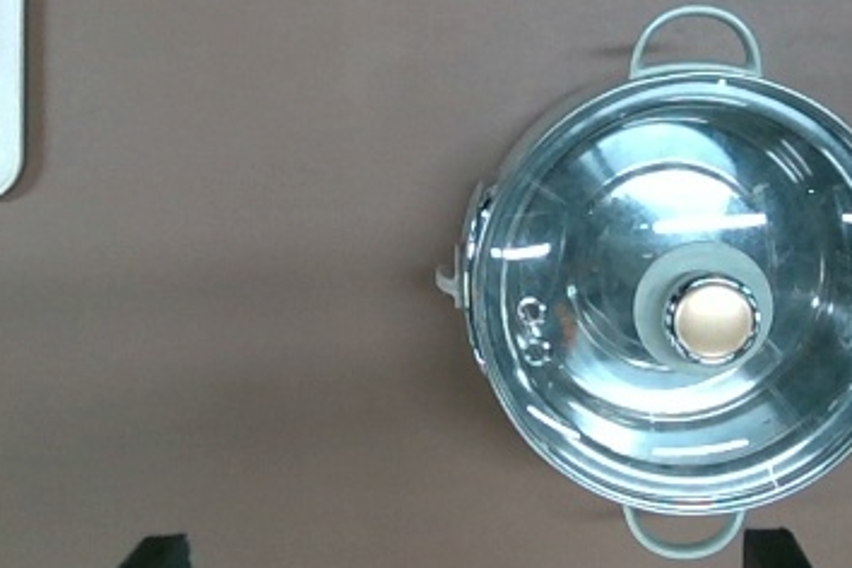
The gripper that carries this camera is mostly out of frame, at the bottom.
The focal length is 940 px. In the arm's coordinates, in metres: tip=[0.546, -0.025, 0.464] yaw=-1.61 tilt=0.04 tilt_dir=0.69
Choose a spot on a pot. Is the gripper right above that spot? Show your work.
Pot: at (682, 282)
Where the gripper would land: (525, 257)
Error right in the image ≈ 0.079 m
Error up in the image ≈ -0.002 m
Image right, in the arm's axes = (cos(yaw), sin(yaw)) = (cos(-1.61), sin(-1.61)) = (-0.039, -0.999)
Image up, in the arm's axes = (-sin(yaw), cos(yaw)) = (0.999, -0.039)
Move = error right × image right + error up × image up = 0.079 × (-0.039, -0.999) + (-0.002) × (0.999, -0.039) = (-0.005, -0.079) m
Target = tip + move = (0.546, -0.025) + (-0.005, -0.079) = (0.541, -0.104) m
Length of the move = √((-0.005)² + (-0.079)²) = 0.079 m
Lined up (within 0.02 m)? 0.079 ≥ 0.02, so no
